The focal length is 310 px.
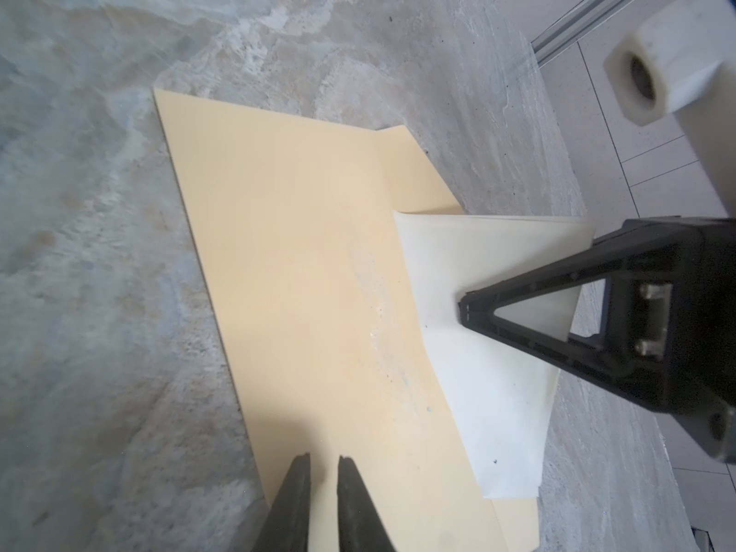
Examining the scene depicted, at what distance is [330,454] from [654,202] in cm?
61.9

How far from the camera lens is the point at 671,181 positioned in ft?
1.69

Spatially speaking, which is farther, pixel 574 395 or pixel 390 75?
pixel 574 395

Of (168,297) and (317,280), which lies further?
(317,280)

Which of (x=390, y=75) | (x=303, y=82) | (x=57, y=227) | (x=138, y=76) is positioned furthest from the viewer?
(x=390, y=75)

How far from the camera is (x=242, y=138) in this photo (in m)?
0.11

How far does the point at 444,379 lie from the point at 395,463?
4.9 centimetres

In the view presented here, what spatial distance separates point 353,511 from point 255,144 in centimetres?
11.6

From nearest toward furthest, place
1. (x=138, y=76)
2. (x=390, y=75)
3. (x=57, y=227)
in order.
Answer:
(x=57, y=227) → (x=138, y=76) → (x=390, y=75)

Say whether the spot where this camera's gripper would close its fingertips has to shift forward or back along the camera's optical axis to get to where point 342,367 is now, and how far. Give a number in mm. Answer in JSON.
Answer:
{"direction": "forward", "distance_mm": 26}

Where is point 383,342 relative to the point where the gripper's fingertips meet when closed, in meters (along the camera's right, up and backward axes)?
(0.020, 0.028, -0.044)

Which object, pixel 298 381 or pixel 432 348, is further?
pixel 432 348

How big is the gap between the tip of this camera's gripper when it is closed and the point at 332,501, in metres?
0.02

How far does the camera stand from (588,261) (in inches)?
5.45

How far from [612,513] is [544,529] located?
13.3 cm

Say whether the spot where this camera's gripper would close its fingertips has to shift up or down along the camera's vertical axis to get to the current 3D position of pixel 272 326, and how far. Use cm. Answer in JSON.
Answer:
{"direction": "up", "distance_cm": 4.0}

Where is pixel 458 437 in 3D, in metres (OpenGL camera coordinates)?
(0.042, -0.073, -0.153)

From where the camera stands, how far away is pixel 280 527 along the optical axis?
0.204 feet

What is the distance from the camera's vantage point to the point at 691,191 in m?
0.50

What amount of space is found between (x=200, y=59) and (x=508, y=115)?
33.8cm

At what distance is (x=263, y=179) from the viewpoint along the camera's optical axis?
11.4 cm

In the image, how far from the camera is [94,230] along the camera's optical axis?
7.2cm

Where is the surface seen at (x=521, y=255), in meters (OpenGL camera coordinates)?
(0.071, 0.008, -0.160)

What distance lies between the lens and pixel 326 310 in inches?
4.64

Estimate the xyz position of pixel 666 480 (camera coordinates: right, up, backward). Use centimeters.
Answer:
(37.0, -24.1, -43.4)

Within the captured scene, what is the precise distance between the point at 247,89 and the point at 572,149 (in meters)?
0.61

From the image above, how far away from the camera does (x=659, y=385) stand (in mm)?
133
